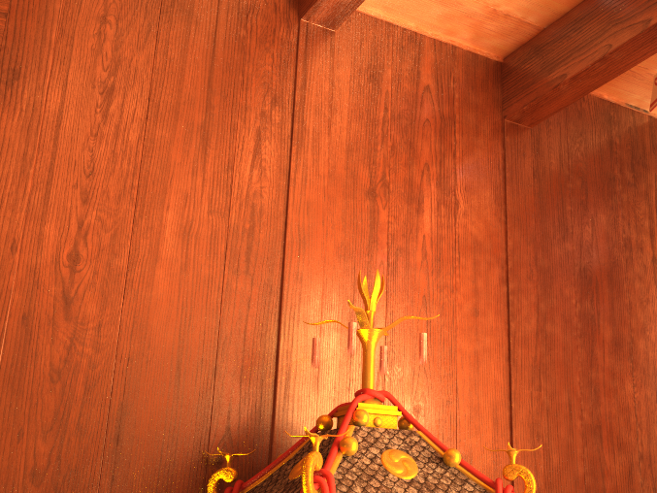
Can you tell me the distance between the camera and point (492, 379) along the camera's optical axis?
2708 millimetres

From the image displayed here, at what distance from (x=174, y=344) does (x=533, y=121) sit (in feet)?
5.00

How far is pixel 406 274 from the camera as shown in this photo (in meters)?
2.67

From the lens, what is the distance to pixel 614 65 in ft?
8.65

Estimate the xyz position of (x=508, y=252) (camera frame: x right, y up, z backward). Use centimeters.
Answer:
(61, -2, -287)

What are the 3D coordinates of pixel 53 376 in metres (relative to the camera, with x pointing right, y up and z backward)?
(-0.65, -0.31, -2.14)

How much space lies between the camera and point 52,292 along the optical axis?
219cm

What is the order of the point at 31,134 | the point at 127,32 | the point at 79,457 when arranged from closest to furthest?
the point at 79,457, the point at 31,134, the point at 127,32

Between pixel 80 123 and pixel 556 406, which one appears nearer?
pixel 80 123

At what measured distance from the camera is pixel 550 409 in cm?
278

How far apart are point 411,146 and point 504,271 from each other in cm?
52

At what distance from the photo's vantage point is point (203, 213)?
2427 millimetres

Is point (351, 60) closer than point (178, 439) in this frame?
No

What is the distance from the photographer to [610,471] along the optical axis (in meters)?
2.82

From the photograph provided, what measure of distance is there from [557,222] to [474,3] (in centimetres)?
83

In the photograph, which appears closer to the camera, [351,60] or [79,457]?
[79,457]

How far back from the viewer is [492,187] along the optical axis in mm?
2927

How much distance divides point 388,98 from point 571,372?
1114 mm

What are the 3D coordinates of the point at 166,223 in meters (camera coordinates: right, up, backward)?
(-0.43, 0.06, -2.37)

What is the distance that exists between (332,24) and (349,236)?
70 centimetres

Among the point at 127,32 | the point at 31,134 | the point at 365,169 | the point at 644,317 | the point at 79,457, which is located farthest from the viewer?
the point at 644,317

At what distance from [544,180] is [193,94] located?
1298 millimetres

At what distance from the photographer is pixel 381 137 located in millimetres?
2773
